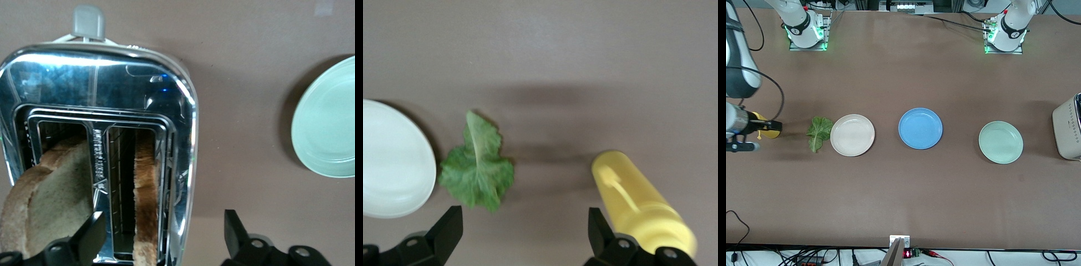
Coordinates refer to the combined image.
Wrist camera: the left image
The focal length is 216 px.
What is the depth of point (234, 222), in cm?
13.0
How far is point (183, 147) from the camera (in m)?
0.165
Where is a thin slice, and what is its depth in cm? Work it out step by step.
Position in the image: (145, 200)
Opposite edges: (133, 198), (157, 198)
Span in the image = 157 − 133 = 24 px
True span ≈ 1.7 cm
Depth = focal length × true span / span in the image = 216 × 1.7 / 24 = 15.3 cm
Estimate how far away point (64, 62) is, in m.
0.140
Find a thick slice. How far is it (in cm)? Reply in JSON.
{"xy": [50, 194], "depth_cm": 15.3}
